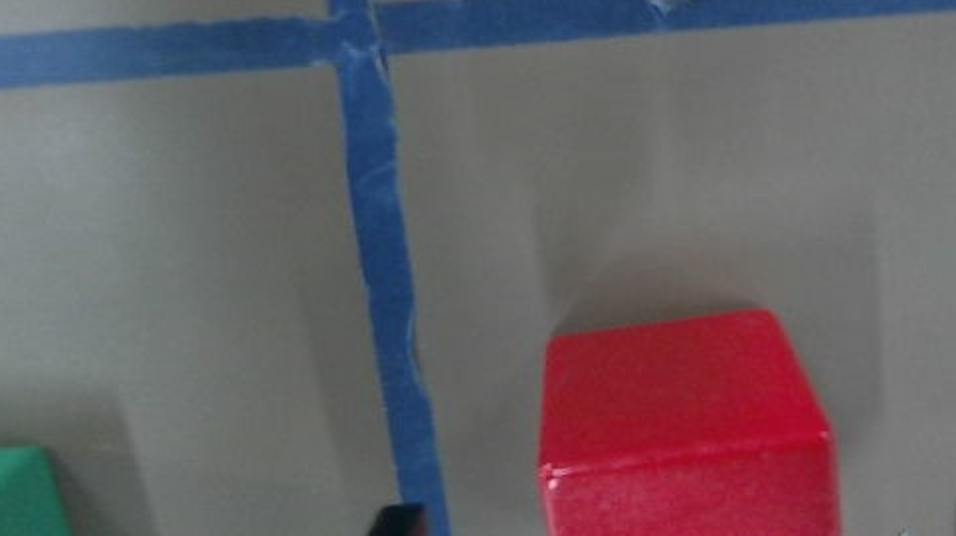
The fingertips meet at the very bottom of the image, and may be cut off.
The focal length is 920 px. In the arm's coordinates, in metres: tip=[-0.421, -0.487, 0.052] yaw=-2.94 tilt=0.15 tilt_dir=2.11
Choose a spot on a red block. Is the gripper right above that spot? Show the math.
Red block: pixel (685, 446)
Where the gripper would land: (686, 526)
Offset right in the image ~ -0.001 m
Offset up in the image ~ 0.017 m
Image right, in the arm's axes = (cos(yaw), sin(yaw)) = (cos(-2.94), sin(-2.94)) = (-0.980, -0.200)
Image up, in the arm's axes = (-sin(yaw), cos(yaw)) = (0.200, -0.980)
Move = offset right * image right + offset up * image up = -0.001 * (-0.980, -0.200) + 0.017 * (0.200, -0.980) = (0.004, -0.016) m
Goal = tip + move = (-0.421, -0.487) + (0.004, -0.016) = (-0.417, -0.503) m
Distance to move = sqrt(0.004**2 + (-0.016)**2) = 0.016 m
Lined up (within 0.02 m)? 0.016 < 0.02, so yes
